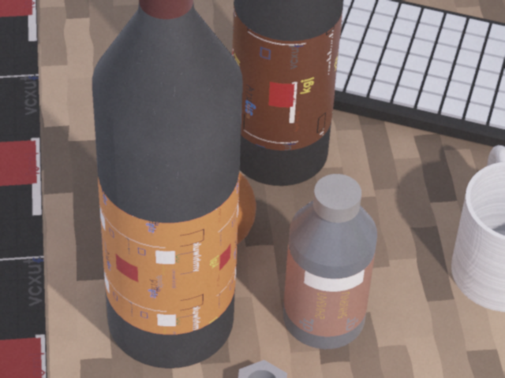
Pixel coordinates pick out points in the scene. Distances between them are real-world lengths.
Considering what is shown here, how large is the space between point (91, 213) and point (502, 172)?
0.300 metres

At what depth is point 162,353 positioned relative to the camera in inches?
40.57

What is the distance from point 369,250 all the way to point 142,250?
0.495 ft

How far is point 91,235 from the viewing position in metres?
1.117

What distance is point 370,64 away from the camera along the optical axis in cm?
121.8

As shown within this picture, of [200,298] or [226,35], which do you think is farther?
[226,35]

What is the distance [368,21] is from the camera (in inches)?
49.42

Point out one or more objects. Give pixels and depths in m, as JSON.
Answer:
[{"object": "bottle", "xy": [329, 265], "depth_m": 0.988}]

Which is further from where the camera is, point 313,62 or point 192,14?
point 313,62

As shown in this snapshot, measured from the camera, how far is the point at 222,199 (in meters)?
0.934

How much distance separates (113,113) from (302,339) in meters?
0.261

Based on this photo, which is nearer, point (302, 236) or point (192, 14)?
point (192, 14)

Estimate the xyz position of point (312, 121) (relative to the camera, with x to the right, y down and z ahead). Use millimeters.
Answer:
(43, -49, 1109)

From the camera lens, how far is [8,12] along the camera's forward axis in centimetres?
242.3

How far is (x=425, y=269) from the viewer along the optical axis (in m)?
1.106

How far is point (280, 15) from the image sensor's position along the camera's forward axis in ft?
3.359

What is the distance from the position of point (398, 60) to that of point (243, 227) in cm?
22.9

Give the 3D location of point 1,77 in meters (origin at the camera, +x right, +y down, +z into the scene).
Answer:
(-0.381, -0.169, 2.328)
